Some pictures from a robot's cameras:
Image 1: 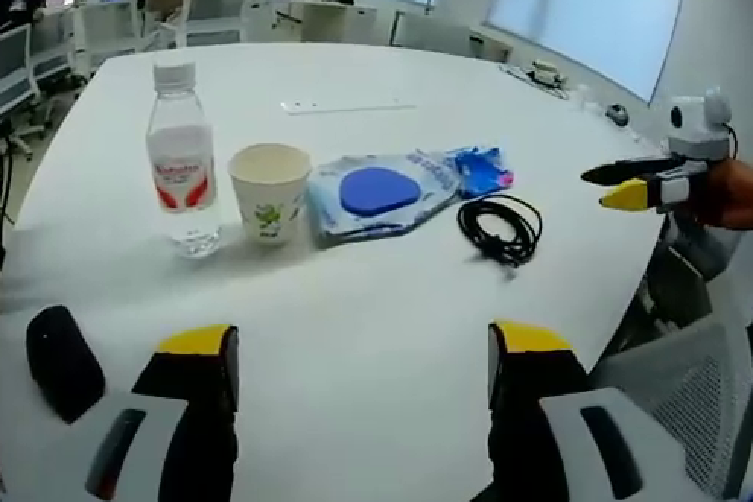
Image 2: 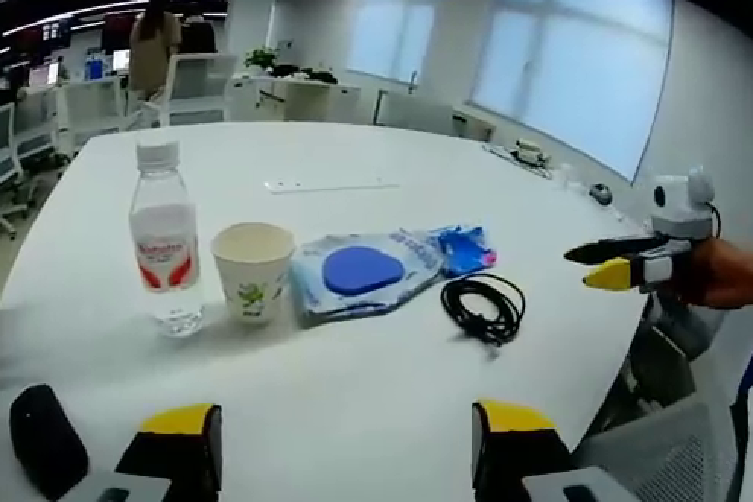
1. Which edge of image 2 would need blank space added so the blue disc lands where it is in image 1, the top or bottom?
bottom
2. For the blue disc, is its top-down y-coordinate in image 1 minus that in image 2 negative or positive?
negative
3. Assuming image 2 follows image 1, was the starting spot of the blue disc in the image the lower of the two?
no
